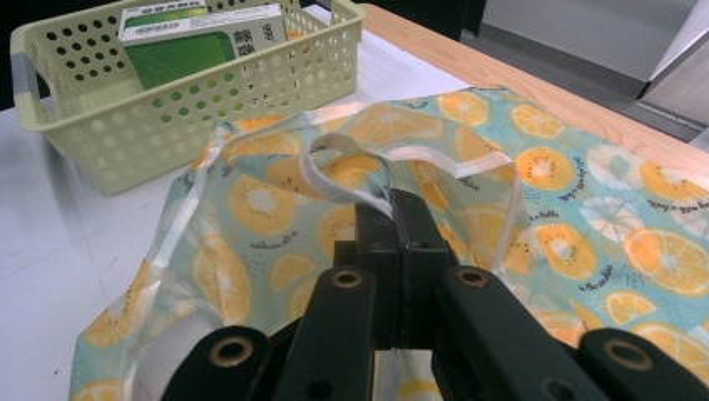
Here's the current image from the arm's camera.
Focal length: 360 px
Looking at the cloth near (586, 209) and point (522, 116), what sits nearer the lens is the cloth near (586, 209).
The basket near (166, 92) has a depth from the camera of 281 millimeters.
Of the pair point (42, 30) and point (627, 244), the one farther out is point (42, 30).
The distance between the lens and point (440, 42) is 508 millimeters.
The picture puts point (636, 146) at a depth of 355 millimeters.
Weighing point (111, 35) against point (350, 348) for camera distance, the nearer is point (350, 348).
